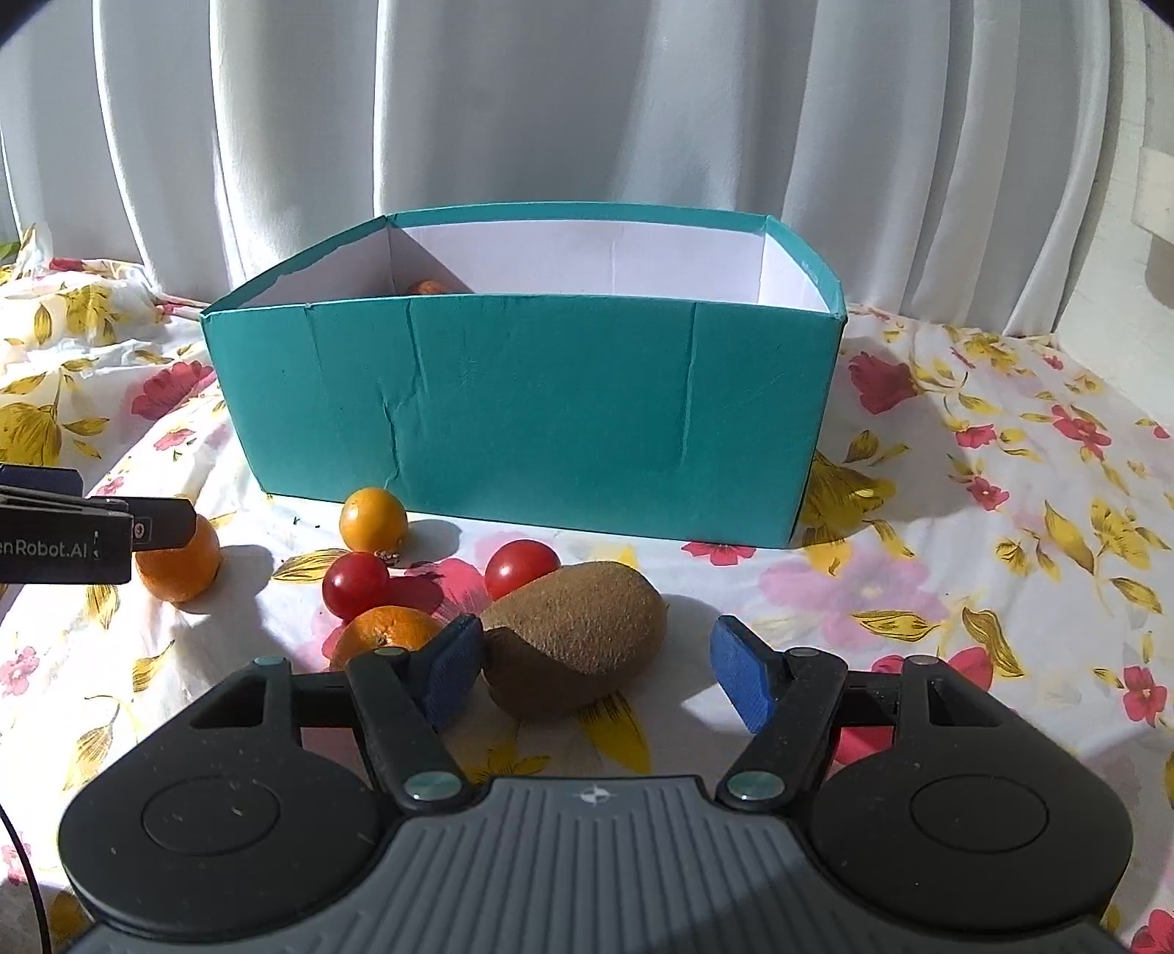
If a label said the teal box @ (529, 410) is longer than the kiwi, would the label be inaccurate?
No.
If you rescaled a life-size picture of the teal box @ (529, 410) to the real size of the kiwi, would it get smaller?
Yes.
